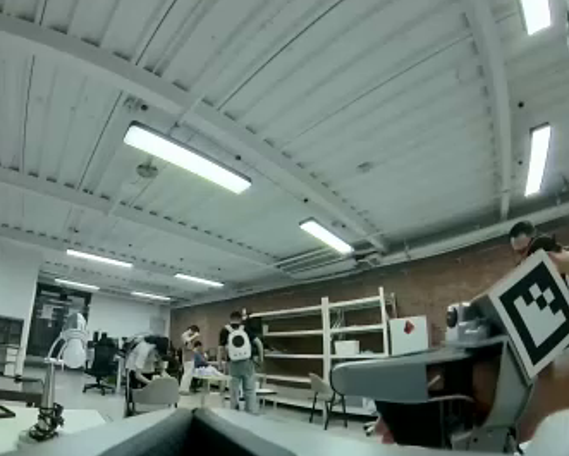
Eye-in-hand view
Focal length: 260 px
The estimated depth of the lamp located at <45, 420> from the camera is 0.34 m.
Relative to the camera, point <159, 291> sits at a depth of 4.89 m.
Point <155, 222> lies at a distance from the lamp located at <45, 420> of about 3.25 m.
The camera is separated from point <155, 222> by 3.31 m.
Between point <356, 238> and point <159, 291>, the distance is 3.98 m.
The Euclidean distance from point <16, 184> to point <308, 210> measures 3.73 m.
